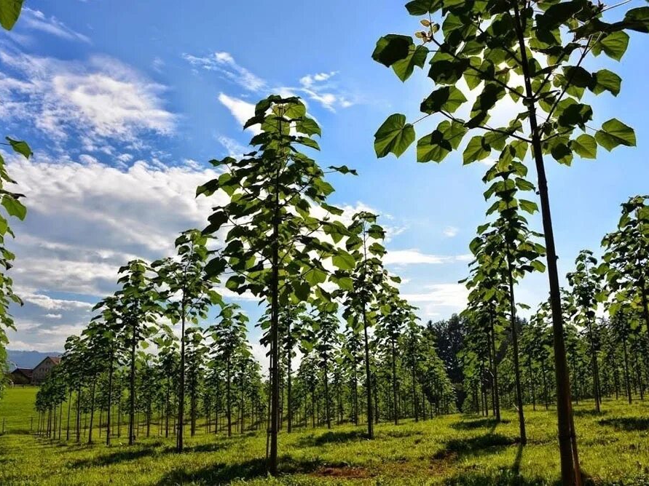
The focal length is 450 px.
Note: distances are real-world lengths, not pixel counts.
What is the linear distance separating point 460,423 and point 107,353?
803 inches

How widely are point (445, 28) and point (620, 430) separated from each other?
17.7 m

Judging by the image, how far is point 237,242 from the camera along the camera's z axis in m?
6.54

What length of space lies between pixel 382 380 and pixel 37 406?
44331mm

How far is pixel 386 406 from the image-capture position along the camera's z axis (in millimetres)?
61360

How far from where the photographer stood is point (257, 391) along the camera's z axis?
5045cm

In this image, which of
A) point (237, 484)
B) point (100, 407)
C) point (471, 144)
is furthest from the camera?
point (100, 407)

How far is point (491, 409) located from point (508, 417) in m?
36.6

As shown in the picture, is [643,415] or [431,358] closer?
[643,415]

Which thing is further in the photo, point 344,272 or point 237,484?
point 237,484

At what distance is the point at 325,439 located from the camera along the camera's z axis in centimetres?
1836

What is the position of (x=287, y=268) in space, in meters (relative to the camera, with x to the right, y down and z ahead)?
(-0.49, 0.33, 5.98)

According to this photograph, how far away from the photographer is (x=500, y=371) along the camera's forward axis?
179ft

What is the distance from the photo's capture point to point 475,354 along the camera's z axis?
35.7 m

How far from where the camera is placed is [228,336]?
92.6ft

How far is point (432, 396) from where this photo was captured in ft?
255

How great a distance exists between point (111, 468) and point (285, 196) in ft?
37.0

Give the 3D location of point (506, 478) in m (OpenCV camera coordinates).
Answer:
(3.62, 4.69, 8.95)

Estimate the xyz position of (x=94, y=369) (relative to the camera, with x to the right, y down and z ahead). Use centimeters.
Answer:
(-1610, 889, 3162)

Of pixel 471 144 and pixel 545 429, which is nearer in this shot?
pixel 471 144

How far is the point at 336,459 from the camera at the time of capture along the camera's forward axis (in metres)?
12.7

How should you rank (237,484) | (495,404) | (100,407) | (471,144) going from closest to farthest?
(471,144) < (237,484) < (495,404) < (100,407)

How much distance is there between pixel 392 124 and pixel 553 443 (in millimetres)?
13821
